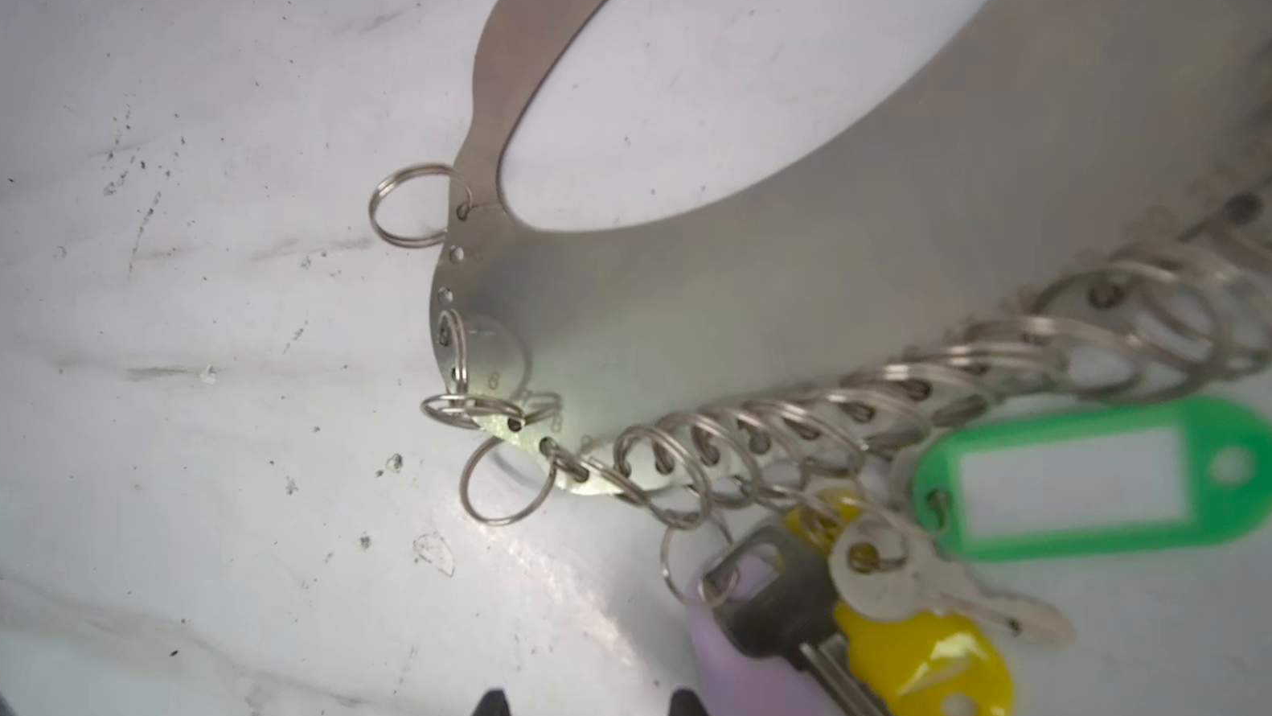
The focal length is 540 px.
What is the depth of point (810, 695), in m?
0.107
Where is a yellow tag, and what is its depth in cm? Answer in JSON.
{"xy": [924, 660], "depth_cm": 9.7}
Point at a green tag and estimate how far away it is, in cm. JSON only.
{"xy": [1036, 487], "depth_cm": 9.2}
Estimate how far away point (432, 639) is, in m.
0.140
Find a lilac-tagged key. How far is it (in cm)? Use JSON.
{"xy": [763, 701], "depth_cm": 11.0}
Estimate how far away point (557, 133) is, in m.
0.122
